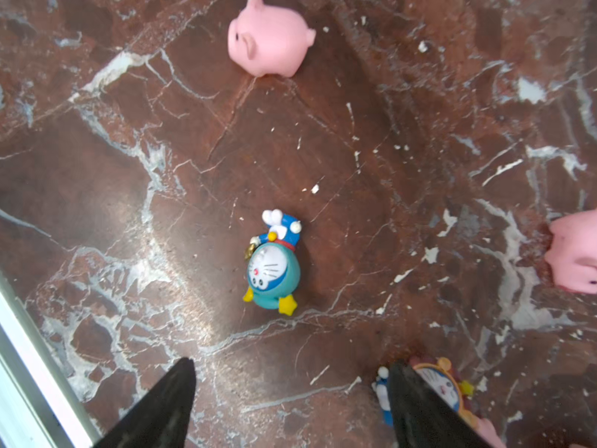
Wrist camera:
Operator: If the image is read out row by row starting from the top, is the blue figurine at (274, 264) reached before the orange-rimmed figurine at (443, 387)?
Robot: yes
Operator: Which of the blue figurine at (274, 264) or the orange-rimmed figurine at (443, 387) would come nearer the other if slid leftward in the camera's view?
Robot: the orange-rimmed figurine
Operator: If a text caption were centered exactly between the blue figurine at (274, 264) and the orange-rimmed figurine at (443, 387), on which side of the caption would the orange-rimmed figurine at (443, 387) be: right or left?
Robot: right
